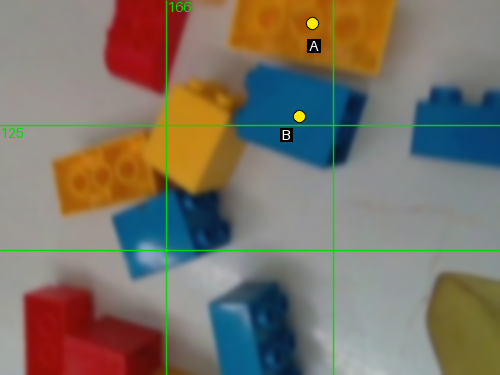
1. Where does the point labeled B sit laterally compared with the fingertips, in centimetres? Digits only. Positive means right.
+4.4
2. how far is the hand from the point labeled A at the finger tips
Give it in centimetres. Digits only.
13.7
